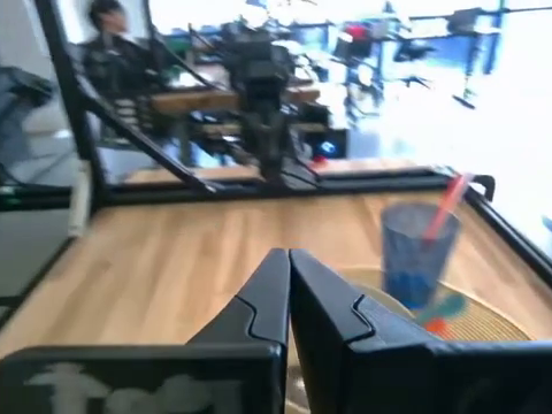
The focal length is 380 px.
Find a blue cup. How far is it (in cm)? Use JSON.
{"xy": [415, 262], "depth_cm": 42.9}
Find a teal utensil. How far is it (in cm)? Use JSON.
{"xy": [453, 303], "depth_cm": 35.0}
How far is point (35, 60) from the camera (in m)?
3.561
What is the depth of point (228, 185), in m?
0.775
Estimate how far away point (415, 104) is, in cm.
403.0
